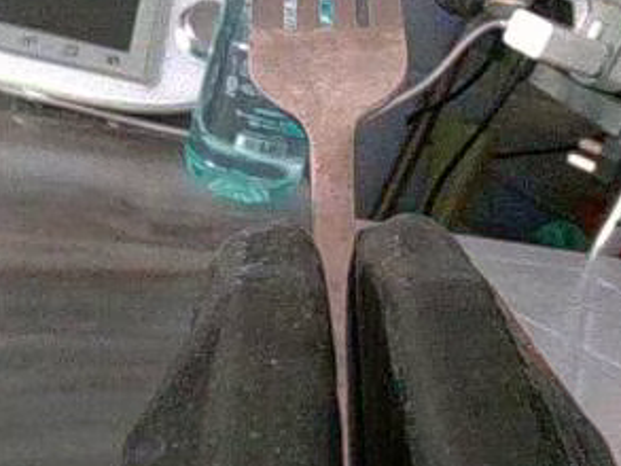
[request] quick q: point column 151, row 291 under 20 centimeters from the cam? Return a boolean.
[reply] false
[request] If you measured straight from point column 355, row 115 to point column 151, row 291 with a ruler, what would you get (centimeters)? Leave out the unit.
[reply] 25.7
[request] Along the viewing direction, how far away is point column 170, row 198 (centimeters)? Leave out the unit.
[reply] 45.0
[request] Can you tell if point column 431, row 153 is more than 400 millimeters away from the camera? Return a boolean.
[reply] true
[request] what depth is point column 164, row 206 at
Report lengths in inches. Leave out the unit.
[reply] 17.3
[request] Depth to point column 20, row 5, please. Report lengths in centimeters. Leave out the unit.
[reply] 48.9
